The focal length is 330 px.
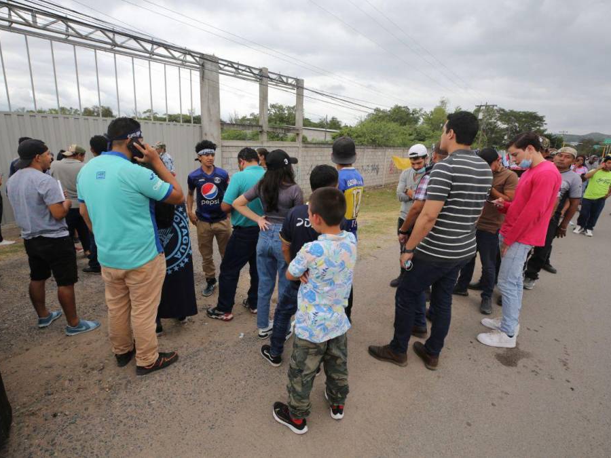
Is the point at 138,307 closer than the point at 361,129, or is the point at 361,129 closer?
the point at 138,307

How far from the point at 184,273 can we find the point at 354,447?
1999 millimetres

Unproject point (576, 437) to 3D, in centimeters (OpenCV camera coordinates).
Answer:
(189, 145, 234)

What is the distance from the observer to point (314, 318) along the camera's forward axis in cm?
203

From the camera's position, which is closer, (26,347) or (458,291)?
(26,347)

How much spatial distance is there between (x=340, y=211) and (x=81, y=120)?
7.32 meters

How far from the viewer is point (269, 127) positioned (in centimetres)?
1495

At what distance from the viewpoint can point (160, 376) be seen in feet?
8.73

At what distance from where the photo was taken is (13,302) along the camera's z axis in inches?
147

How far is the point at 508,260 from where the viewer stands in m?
3.32

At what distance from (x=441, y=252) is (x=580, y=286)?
13.0 ft

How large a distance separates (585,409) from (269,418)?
2.43 meters

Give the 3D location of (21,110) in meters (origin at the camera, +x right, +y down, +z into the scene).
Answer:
(-5.47, -2.29, 6.17)

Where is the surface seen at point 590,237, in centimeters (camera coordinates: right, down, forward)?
(674, 20, 795)

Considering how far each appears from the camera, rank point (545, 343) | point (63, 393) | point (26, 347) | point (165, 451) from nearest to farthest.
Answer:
point (165, 451), point (63, 393), point (26, 347), point (545, 343)

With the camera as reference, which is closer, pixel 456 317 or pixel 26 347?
pixel 26 347

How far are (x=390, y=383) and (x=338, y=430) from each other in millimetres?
685

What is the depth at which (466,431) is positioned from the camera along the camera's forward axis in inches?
91.8

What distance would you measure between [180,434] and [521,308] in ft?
13.8

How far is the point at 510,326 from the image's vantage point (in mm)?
3369

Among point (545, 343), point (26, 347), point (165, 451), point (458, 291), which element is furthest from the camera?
point (458, 291)

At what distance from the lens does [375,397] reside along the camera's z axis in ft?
8.48

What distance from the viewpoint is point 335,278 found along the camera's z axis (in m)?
1.98
